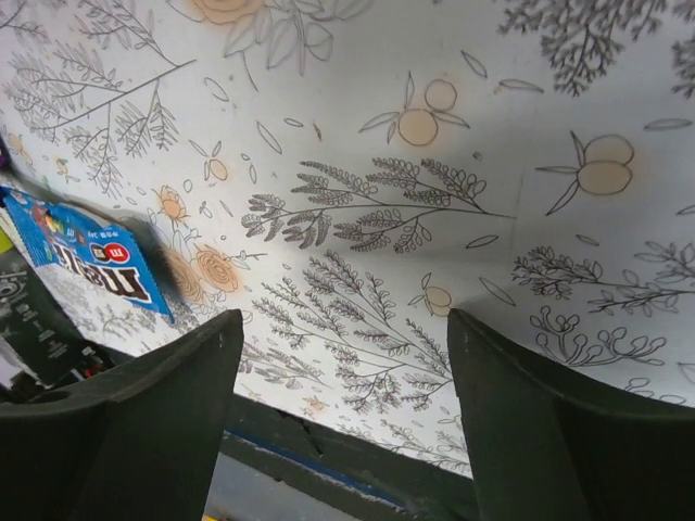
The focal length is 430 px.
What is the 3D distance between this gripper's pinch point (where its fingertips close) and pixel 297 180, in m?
0.052

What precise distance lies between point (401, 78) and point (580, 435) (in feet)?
0.296

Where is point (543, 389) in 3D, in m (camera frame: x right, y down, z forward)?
(0.037, 0.023, 0.080)

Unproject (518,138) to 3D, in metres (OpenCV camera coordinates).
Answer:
(0.042, -0.031, 0.104)

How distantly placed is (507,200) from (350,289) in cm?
7.6

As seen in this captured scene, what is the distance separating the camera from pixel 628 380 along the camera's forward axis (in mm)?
128

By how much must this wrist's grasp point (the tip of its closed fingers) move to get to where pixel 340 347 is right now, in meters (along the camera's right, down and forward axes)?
(-0.002, 0.019, 0.051)

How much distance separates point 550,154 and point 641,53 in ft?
0.086

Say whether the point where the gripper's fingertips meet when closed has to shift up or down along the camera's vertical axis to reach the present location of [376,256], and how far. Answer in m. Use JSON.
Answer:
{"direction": "up", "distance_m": 0.022}

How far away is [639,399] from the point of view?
0.073 metres

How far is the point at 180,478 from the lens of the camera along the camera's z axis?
0.095 m

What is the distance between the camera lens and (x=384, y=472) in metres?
0.260

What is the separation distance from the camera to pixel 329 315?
7.45 inches

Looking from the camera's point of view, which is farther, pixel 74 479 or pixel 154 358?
pixel 154 358

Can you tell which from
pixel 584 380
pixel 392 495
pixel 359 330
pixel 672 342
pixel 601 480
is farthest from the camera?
pixel 392 495

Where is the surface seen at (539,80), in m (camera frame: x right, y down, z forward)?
(0.043, -0.041, 0.095)

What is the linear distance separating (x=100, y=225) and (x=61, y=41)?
3.67 inches

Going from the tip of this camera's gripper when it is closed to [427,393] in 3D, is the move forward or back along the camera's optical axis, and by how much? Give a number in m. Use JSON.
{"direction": "forward", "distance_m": 0.037}

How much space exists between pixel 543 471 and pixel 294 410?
0.214 m

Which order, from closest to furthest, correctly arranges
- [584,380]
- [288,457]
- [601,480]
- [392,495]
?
[601,480]
[584,380]
[392,495]
[288,457]

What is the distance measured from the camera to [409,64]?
10.7 cm

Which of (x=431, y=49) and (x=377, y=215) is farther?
(x=377, y=215)

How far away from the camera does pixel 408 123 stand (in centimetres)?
11.7

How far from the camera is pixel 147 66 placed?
0.157 m

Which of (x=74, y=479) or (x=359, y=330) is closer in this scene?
(x=74, y=479)

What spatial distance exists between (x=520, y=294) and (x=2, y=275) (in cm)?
43.4

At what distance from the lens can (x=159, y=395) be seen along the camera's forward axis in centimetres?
8.5
